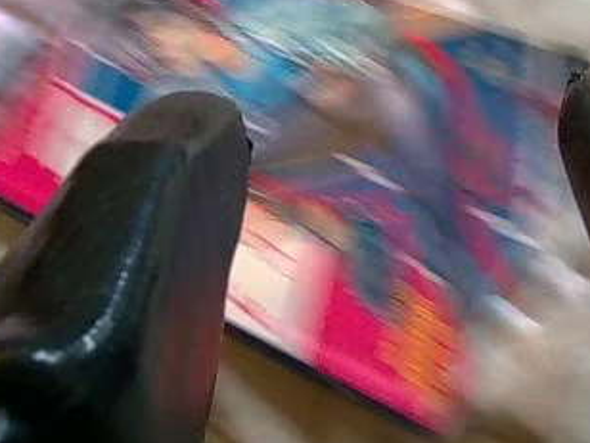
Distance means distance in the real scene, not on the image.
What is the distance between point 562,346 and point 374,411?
62mm

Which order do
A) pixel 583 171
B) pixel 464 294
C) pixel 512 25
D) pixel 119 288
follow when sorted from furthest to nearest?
pixel 512 25, pixel 464 294, pixel 583 171, pixel 119 288

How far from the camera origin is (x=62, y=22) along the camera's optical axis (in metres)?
0.338

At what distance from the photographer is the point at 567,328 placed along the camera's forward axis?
0.773 feet

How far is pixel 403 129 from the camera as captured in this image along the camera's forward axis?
0.915 feet

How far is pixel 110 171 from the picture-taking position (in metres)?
0.071

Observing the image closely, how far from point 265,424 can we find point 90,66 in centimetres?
16.4

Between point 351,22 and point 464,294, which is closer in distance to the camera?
point 464,294

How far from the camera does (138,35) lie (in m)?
0.329

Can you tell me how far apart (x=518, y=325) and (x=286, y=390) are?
76mm

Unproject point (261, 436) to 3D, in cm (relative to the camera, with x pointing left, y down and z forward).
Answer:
(1.0, 6.8, 25.0)

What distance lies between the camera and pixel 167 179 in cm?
7.0

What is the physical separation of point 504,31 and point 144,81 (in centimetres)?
14.4

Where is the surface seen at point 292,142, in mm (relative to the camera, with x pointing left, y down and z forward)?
(1, -29, 286)

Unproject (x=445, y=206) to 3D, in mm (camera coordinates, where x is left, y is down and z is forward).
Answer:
(-51, -5, 260)

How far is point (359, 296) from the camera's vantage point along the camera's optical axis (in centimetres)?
25.1

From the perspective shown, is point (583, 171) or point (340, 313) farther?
point (340, 313)

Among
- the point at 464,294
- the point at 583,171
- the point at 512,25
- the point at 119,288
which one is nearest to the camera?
the point at 119,288

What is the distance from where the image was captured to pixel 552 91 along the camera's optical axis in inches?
10.77

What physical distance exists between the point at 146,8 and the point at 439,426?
0.212 metres

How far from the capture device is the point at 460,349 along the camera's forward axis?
237 mm

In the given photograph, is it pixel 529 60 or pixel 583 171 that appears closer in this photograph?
pixel 583 171
